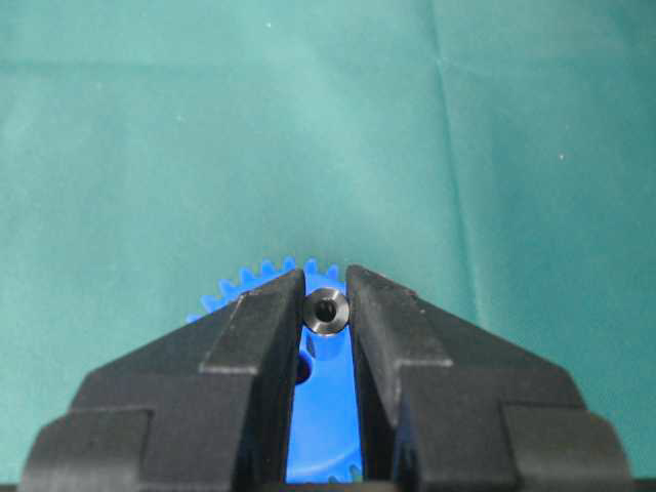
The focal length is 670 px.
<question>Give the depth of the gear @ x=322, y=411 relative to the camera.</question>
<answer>241 millimeters</answer>
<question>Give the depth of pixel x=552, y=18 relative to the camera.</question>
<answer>343 millimeters</answer>
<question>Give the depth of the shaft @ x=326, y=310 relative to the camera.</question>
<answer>162 millimeters</answer>
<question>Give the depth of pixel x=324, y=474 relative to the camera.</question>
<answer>239 millimeters</answer>
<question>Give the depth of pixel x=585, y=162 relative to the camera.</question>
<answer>320 millimeters</answer>
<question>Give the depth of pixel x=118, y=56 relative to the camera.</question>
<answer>320 millimeters</answer>
